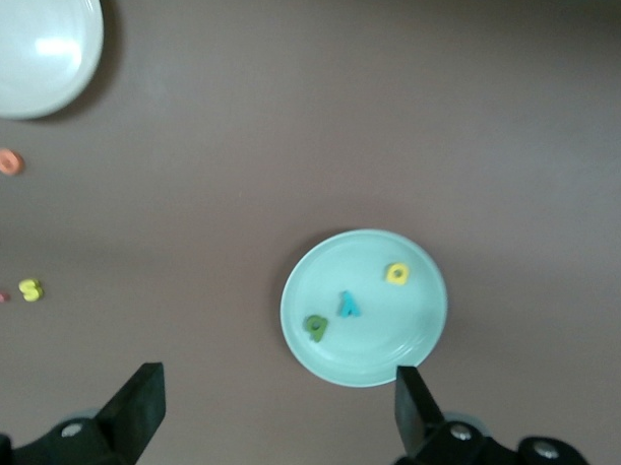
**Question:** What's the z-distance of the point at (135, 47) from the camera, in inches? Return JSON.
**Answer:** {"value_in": 17.1}

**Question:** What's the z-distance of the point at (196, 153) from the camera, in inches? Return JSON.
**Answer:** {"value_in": 18.0}

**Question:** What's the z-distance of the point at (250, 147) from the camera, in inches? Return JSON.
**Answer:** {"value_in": 18.0}

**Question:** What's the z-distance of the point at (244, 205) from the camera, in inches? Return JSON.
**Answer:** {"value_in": 18.5}

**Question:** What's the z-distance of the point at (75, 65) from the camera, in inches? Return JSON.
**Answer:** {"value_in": 16.5}

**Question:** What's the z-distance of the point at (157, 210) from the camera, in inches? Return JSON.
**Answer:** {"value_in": 18.5}

